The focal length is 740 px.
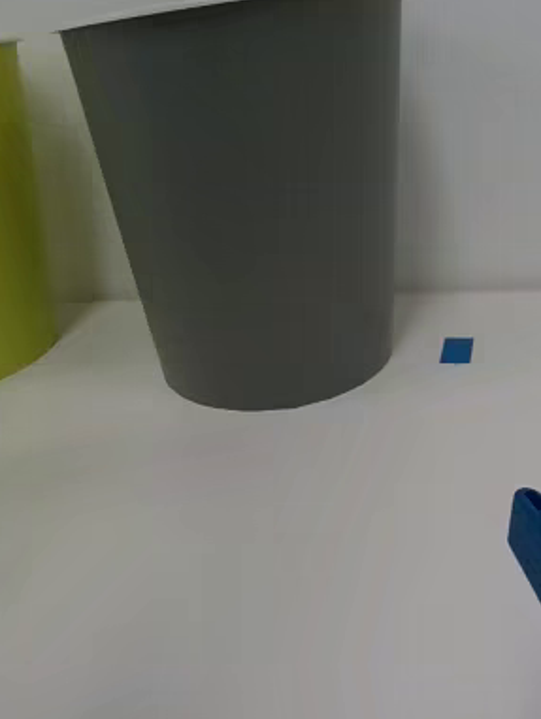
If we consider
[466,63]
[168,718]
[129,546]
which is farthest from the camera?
[466,63]

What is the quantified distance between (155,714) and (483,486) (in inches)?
7.09

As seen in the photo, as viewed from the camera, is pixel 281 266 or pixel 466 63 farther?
pixel 466 63

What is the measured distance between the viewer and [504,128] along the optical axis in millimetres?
518

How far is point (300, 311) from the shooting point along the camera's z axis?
16.42 inches

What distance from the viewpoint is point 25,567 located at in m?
0.342

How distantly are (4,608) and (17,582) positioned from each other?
16 mm

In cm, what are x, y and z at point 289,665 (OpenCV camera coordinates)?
(0.7, 11.1, 27.7)

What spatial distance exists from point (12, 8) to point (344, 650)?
527mm

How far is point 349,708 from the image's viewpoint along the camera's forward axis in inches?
10.19

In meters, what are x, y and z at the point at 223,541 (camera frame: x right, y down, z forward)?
(-0.022, 0.083, 0.344)

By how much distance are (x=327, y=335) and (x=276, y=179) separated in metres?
0.100

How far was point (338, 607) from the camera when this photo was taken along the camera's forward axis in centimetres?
30.0

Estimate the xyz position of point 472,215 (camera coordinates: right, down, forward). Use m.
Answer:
(0.151, -0.108, 0.552)

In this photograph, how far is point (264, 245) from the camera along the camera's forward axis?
0.395 m

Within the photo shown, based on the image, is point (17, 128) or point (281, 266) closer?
point (281, 266)

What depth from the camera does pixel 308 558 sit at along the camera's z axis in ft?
1.074

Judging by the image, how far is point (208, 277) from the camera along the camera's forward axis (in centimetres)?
40.8

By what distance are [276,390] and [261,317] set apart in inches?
1.94

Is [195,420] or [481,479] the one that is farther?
[195,420]

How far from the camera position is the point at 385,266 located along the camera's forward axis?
1.482 feet

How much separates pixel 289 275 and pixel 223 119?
9.3cm

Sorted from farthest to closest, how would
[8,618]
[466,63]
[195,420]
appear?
[466,63] → [195,420] → [8,618]
